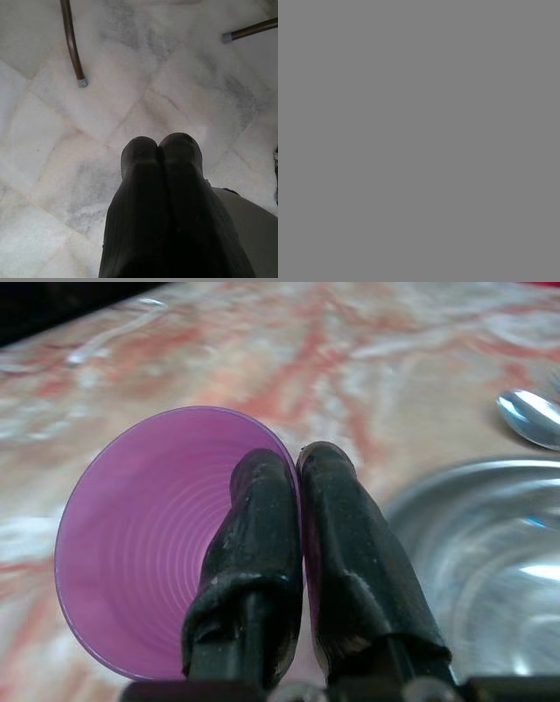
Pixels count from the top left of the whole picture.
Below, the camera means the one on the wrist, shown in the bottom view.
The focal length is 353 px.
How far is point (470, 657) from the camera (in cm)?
15.5
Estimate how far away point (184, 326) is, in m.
0.515
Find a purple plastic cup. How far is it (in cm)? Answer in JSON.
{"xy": [141, 545], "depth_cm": 12.3}
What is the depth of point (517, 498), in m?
0.179
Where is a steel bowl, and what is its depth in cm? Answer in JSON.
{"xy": [490, 545], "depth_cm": 17.7}
